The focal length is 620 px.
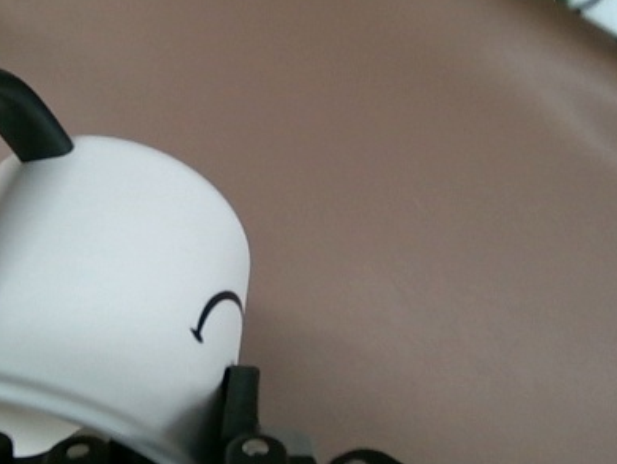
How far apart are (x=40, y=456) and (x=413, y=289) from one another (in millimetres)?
438

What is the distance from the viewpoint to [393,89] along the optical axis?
53.0 centimetres

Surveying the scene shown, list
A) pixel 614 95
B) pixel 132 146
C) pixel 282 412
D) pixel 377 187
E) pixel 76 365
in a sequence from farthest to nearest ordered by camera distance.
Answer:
pixel 614 95 → pixel 377 187 → pixel 282 412 → pixel 132 146 → pixel 76 365

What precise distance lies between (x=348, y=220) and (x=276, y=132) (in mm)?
94

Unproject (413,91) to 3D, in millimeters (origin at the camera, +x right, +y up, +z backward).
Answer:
(91, 123, -536)

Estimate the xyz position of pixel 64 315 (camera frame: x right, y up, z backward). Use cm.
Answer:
(-5.2, -1.8, -12.8)

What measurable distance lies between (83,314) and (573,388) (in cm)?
53.9

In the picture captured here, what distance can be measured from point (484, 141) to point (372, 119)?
10.8 cm

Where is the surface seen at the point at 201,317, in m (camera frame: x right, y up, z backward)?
(-0.027, -0.021, -0.152)

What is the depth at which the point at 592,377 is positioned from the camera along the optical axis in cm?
58.0

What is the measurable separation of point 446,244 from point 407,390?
0.13 meters

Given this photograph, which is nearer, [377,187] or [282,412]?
[282,412]

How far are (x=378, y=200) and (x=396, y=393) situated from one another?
15.9 cm

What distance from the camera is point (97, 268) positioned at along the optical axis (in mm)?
139

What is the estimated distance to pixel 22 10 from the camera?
0.44 m

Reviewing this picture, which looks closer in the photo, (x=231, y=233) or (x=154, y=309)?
(x=154, y=309)

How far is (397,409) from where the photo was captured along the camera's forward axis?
0.52 metres

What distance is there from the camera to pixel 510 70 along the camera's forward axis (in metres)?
0.57

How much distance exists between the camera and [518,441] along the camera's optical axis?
55.3cm

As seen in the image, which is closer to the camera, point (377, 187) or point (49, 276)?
point (49, 276)

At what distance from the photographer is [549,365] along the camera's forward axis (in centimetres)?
56.7

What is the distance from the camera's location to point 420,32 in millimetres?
540

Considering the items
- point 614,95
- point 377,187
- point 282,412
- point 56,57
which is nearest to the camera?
point 56,57
